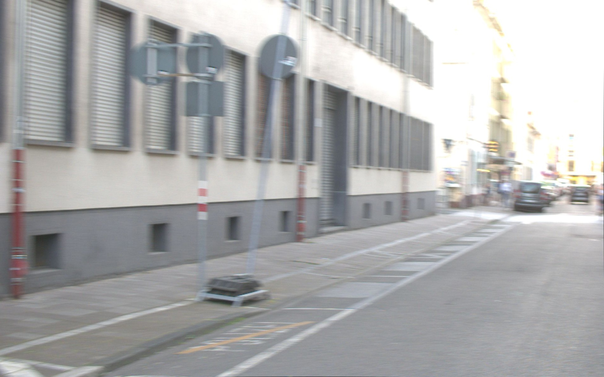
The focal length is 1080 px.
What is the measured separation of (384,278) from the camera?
16951mm

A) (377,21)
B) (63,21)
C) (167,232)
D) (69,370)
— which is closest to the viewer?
(69,370)

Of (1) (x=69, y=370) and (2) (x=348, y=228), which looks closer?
(1) (x=69, y=370)

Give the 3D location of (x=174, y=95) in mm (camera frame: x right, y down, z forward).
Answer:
(-2013, -1420, 17344)

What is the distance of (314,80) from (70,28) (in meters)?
11.2

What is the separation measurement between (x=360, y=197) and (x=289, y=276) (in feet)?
45.9

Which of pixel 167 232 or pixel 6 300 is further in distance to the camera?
pixel 167 232

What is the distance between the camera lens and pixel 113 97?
1516 centimetres

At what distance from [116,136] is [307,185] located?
9887 millimetres

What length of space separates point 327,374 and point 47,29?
6.76m

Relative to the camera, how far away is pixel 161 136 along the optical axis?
16.8m

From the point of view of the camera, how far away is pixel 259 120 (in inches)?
835

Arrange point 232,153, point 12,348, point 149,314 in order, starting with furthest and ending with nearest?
point 232,153 > point 149,314 > point 12,348

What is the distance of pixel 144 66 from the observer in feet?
52.0

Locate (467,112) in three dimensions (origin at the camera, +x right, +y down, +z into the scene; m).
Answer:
(9.20, -3.97, 59.26)

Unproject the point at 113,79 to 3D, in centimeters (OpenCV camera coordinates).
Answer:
(-263, -147, 1515)

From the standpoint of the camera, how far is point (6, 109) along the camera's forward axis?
39.9 feet

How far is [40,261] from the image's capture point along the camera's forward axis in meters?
13.1

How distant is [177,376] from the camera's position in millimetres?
8328

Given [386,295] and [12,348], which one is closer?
[12,348]

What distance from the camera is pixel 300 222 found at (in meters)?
24.3

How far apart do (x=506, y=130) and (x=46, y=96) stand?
6743cm

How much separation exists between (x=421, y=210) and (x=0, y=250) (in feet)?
97.8
